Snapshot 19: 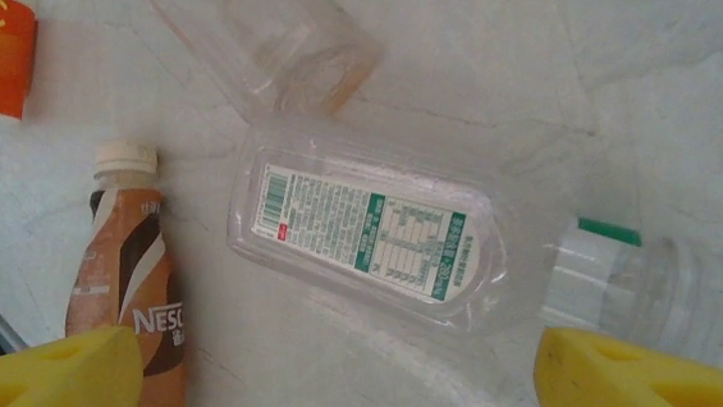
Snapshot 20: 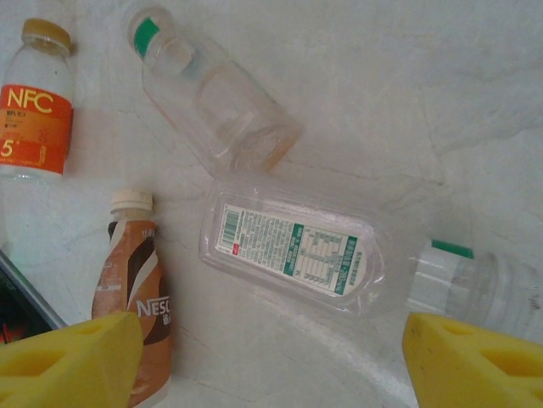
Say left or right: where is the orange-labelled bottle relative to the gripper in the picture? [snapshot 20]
Left
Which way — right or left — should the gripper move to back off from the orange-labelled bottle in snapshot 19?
Right
